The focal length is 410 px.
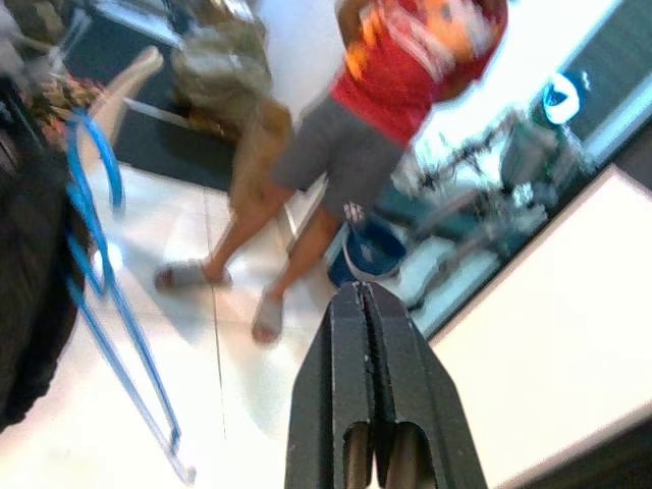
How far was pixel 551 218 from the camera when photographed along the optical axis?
80.0 centimetres

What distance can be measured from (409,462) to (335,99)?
1202 millimetres

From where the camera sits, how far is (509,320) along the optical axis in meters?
0.841

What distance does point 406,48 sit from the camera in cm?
111.9

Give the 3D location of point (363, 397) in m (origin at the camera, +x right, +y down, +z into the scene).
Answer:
(0.007, 0.028, 0.071)

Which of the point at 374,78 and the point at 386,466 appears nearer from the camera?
the point at 386,466

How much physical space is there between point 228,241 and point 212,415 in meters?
0.525

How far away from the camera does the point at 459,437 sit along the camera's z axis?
68mm

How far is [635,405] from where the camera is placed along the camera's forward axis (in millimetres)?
648

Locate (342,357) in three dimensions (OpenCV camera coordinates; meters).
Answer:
(0.003, 0.023, 0.079)

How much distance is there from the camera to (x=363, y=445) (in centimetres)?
6.9

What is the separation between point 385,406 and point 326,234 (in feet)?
4.125

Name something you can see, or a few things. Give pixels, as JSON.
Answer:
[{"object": "person", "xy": [397, 93]}]

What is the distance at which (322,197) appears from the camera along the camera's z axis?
1305 millimetres

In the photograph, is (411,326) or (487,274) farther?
(487,274)

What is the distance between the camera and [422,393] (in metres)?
0.072

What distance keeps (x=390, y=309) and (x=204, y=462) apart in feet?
3.650

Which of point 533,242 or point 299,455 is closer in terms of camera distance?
point 299,455
